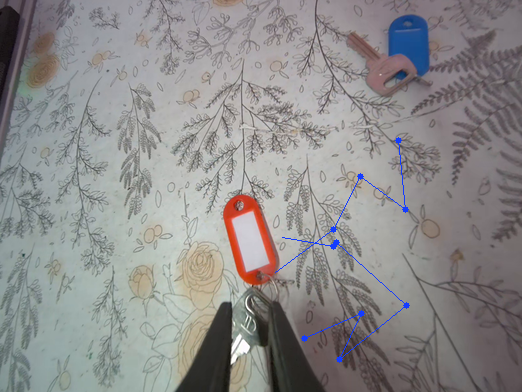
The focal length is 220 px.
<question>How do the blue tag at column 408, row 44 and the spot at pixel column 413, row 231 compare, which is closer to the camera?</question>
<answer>The spot at pixel column 413, row 231.</answer>
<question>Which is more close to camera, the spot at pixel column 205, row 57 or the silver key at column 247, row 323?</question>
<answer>The silver key at column 247, row 323.</answer>
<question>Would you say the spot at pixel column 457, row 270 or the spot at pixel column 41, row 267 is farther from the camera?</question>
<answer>The spot at pixel column 41, row 267.</answer>
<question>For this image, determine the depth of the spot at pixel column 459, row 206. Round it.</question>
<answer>Approx. 12 cm.</answer>
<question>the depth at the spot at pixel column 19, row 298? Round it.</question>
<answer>Approx. 14 cm.</answer>
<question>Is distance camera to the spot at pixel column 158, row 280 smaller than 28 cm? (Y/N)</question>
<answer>Y.</answer>
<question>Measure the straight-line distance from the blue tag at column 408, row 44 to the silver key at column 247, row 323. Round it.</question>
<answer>Approx. 18 cm.</answer>
